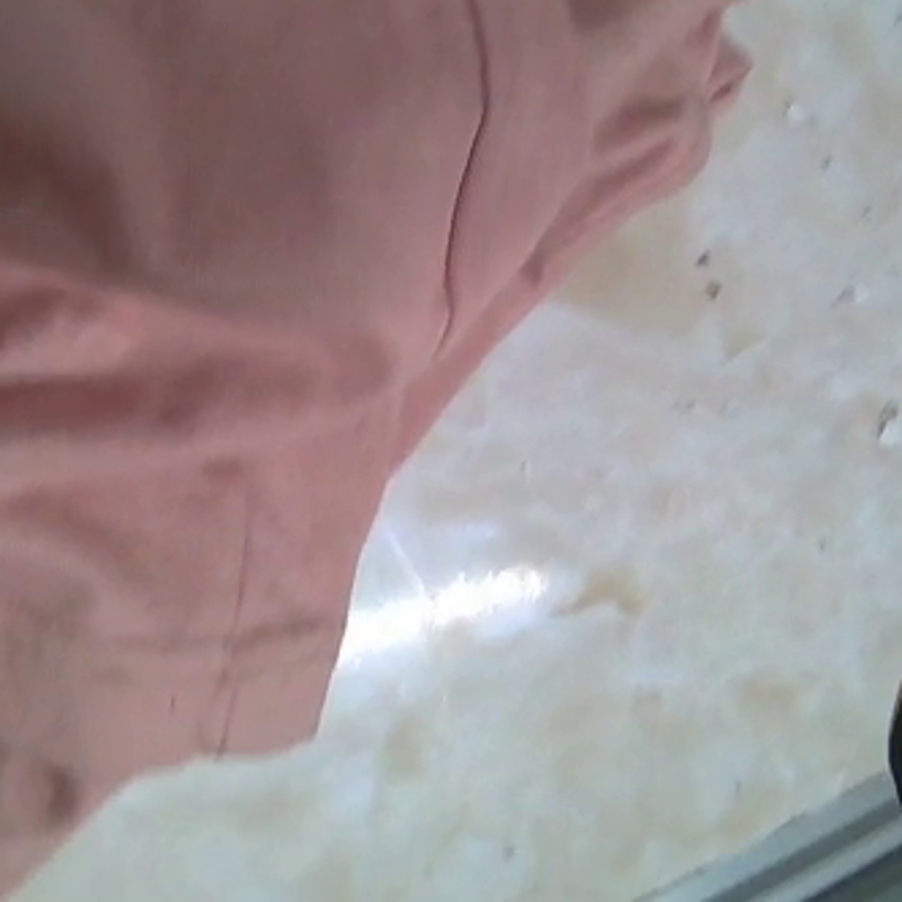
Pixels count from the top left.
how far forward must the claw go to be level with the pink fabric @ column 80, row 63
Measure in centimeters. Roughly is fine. 9
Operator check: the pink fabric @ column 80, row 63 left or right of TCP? left
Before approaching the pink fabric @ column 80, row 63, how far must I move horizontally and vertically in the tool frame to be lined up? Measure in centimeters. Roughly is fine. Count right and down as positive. -4, -3
